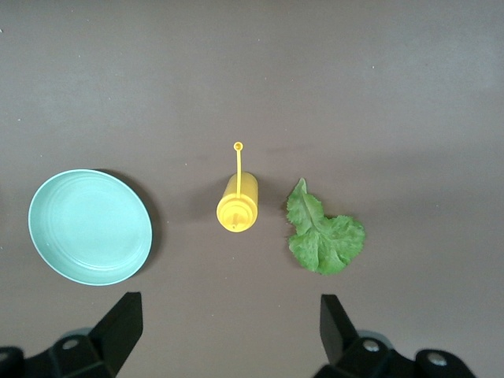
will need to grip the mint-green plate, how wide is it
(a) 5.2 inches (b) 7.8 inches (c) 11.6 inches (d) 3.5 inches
(b)

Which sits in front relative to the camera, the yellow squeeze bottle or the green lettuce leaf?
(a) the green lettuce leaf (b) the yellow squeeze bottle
(b)

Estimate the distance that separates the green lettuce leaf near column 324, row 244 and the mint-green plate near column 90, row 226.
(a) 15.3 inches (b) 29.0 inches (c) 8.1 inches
(a)

